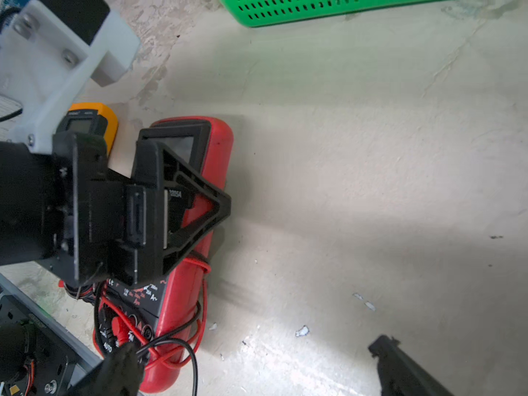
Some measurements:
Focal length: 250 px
Operator: If we only count the gripper's forward direction, how far is the red multimeter at (198, 138) from the fingertips in cm? No need to be exact. Number only.
Robot: 13
Operator: If the end effector should aim straight at the red multimeter at (198, 138), what in-plane move is needed in cm? No need to be exact. Number only. Count left and down as positive.
Robot: [+5, -5]
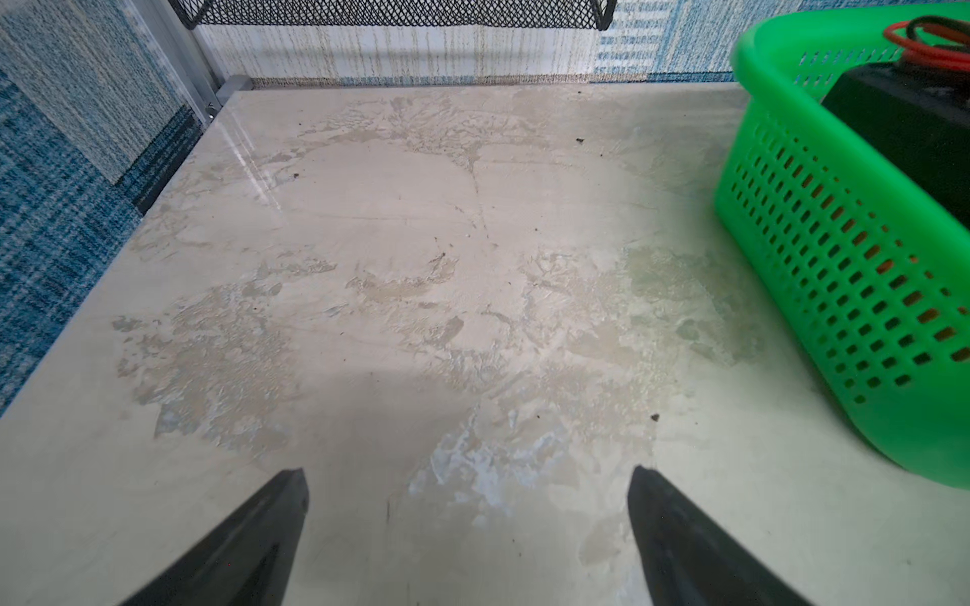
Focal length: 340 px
Operator: If we only count the gripper's forward direction, how far is the green basket at (857, 251) from the fingertips in cm? No need to be exact. Number only.
Robot: 8
Operator: If the end effector should aim straight at the green basket at (857, 251), what in-plane move is needed in cm? No need to be exact. Number only. Use signs: + is left and down.
Robot: [-17, -4]
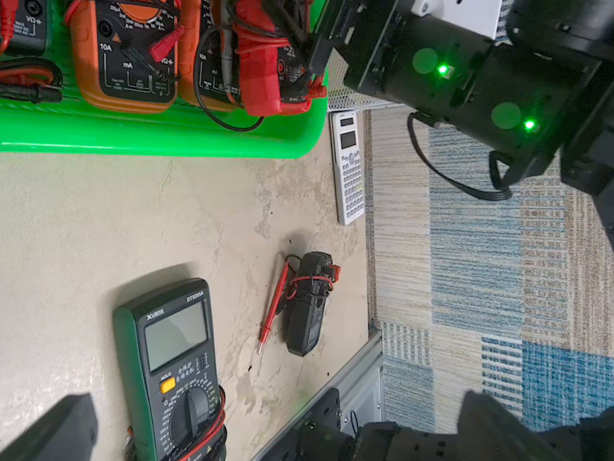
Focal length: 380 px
Operator: If we only count the gripper's forward direction, how far is the dark green multimeter at (161, 325) from the fingertips in cm? No need to be exact. Number only.
Robot: 17
